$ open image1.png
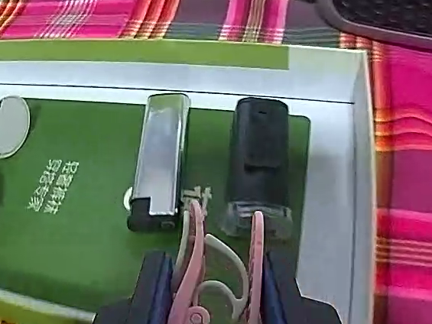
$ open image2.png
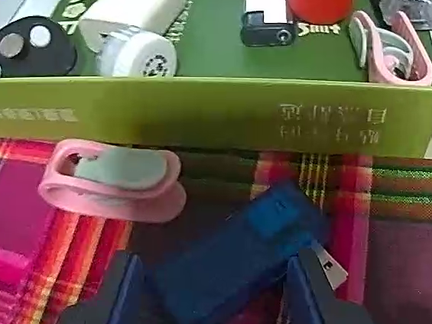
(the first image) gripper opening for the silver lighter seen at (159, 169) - 2 cm
